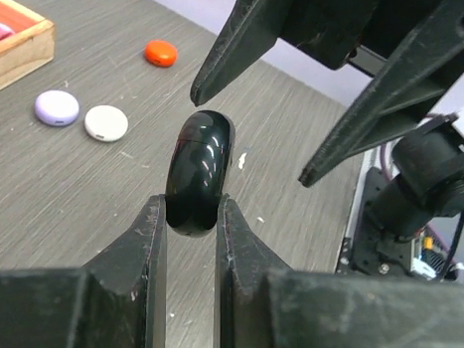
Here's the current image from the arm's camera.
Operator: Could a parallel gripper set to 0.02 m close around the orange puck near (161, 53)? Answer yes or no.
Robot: no
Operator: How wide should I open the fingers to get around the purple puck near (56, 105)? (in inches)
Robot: 1.9 in
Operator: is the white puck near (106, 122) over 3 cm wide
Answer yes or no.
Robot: yes
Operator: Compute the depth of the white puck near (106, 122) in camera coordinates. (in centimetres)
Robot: 45.1 cm
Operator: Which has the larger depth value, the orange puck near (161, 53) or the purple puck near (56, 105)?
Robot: the orange puck
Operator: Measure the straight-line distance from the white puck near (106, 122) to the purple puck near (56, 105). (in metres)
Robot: 0.059 m
